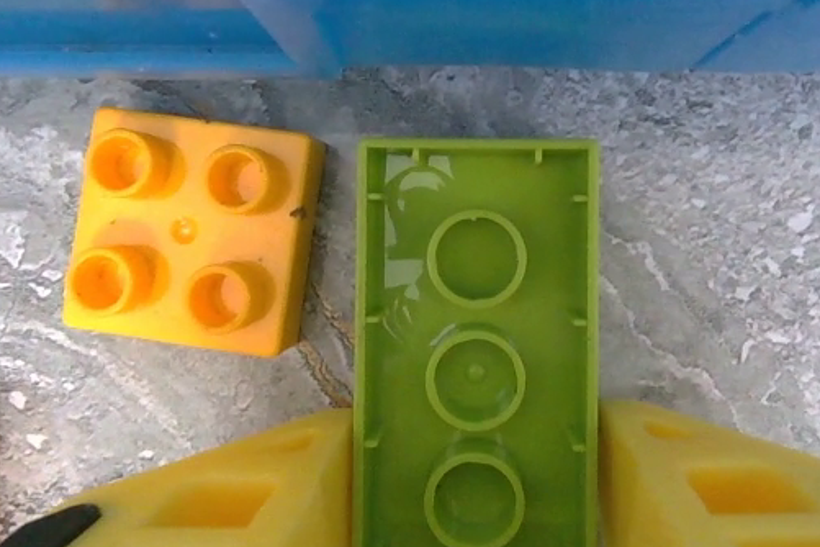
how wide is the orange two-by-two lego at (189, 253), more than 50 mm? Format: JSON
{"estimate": false}
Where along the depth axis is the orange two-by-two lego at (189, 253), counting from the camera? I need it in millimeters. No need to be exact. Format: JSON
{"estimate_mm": 89}
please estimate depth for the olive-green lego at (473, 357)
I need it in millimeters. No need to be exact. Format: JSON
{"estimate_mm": 87}
